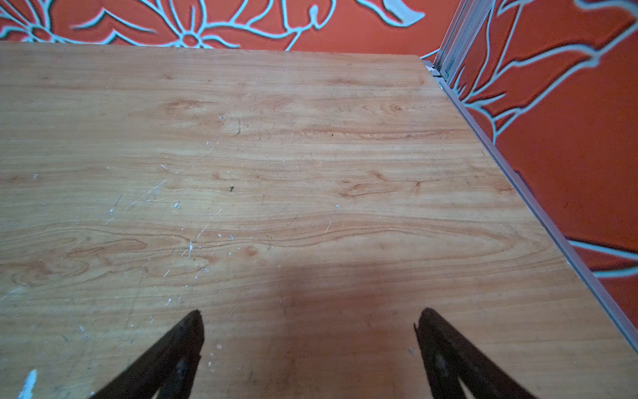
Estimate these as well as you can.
how far is the point at (264, 186) from the point at (275, 186) in real life
I need it in mm. Somewhere around 11 millimeters.
What's the camera depth reading for the point at (115, 277) in mm? The point at (115, 277) sits about 159 millimeters away.
For this image, is the camera closer to the point at (275, 186) or not, when compared with the point at (198, 281)? no
please estimate depth for the point at (519, 121)
I need it in mm. Approximately 306 millimeters.
